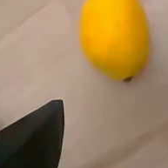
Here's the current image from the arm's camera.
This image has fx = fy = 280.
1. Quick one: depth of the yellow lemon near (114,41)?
18.2 centimeters
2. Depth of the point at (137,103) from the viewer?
22.6 centimeters
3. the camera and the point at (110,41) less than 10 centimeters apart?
no
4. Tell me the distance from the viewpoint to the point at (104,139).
23.3 centimeters
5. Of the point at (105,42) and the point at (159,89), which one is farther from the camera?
the point at (159,89)
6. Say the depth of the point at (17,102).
24.7 centimeters
